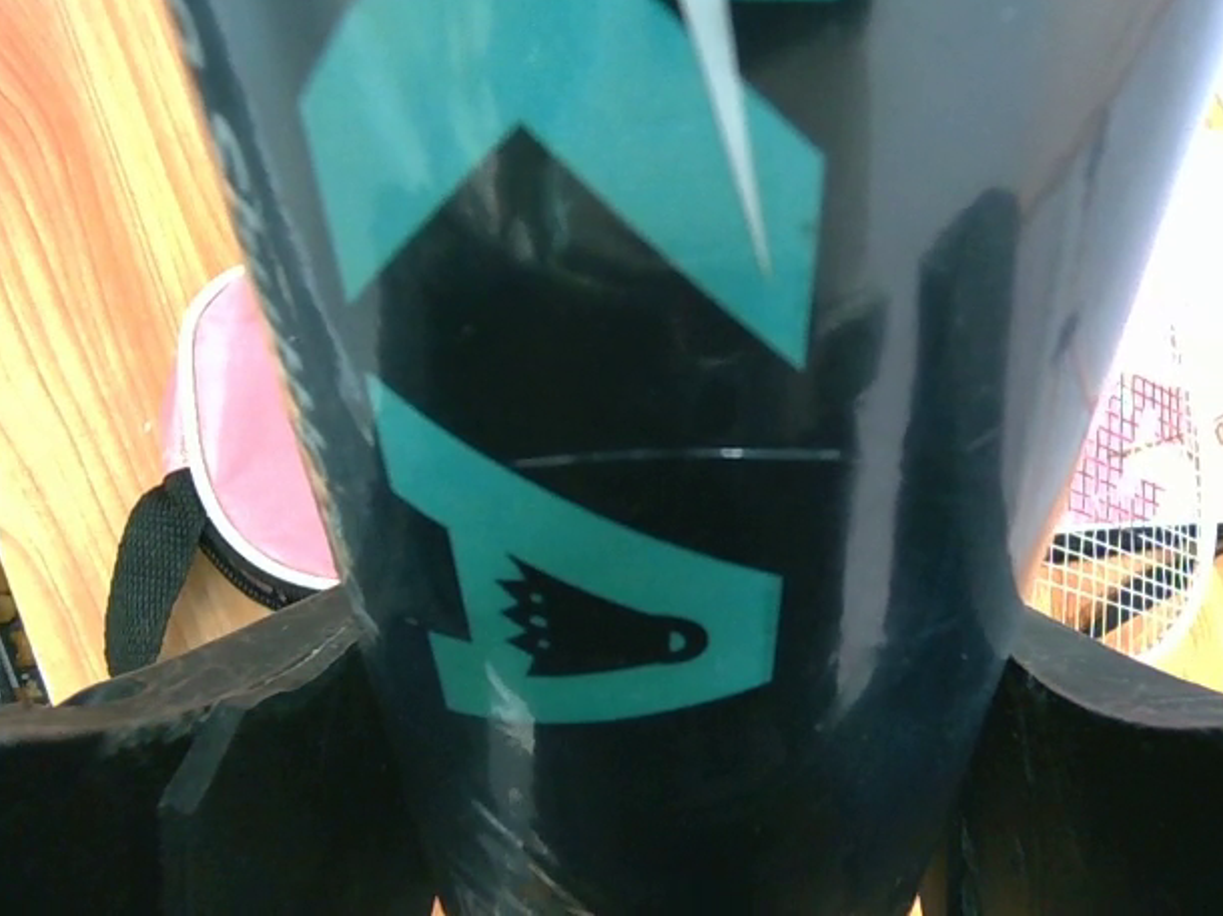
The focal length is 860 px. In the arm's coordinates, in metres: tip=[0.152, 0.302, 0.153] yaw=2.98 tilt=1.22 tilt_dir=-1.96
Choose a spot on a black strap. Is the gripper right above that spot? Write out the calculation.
Black strap: pixel (169, 520)
Going straight down, the gripper lands at: (471, 594)
Offset right in the picture ≈ -0.081 m
Offset up in the picture ≈ 0.013 m
Picture right, in the arm's axes = (cos(yaw), sin(yaw)) = (cos(2.98), sin(2.98)) = (-0.987, 0.161)
Picture up, in the arm's axes = (-sin(yaw), cos(yaw)) = (-0.161, -0.987)
Move = offset right × picture right + offset up × picture up = -0.081 × (-0.987, 0.161) + 0.013 × (-0.161, -0.987) = (0.078, -0.026) m
New position = tip + move = (0.152, 0.302) + (0.078, -0.026) = (0.230, 0.276) m
Distance to move = √(0.078² + (-0.026)²) = 0.082 m
Lined up (within 0.02 m)? 0.082 ≥ 0.02, so no
